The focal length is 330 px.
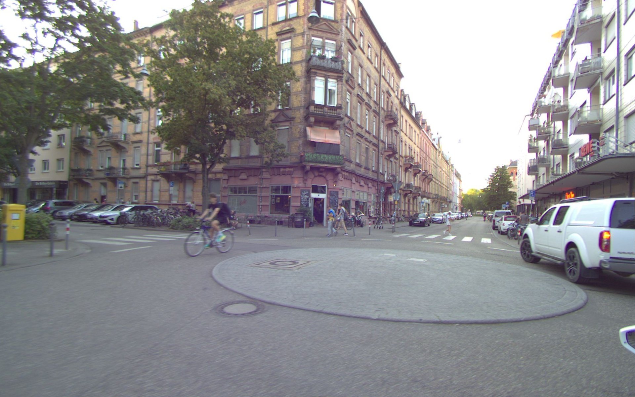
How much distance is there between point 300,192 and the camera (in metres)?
24.5

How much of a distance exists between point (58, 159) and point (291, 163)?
35.4m

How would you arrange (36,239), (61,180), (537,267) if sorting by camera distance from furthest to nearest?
1. (61,180)
2. (36,239)
3. (537,267)

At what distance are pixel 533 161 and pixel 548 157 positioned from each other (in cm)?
163

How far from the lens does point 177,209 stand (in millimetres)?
24987

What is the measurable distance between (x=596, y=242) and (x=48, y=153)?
5423cm

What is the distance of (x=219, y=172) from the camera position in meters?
28.2

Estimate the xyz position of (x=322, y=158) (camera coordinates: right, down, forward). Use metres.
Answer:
(0.19, -2.98, 24.14)

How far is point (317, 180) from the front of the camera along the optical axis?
82.5ft

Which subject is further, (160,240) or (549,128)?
(549,128)

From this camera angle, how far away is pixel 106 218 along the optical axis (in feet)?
77.1

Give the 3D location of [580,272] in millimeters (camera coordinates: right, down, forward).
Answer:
(5206, 1375, 6496)

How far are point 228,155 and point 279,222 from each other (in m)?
7.59

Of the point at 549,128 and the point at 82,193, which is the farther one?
the point at 82,193

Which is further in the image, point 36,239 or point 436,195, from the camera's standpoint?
point 436,195

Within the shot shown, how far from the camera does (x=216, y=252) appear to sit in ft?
31.5

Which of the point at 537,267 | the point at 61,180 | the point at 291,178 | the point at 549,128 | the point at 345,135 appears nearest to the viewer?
the point at 537,267

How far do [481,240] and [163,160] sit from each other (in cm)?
2698

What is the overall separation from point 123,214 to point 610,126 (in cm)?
2922

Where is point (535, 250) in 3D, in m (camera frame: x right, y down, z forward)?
(6.05, 1.34, 9.15)

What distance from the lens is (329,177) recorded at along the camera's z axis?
25.3m

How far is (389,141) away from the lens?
131ft

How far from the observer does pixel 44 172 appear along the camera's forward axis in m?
42.2
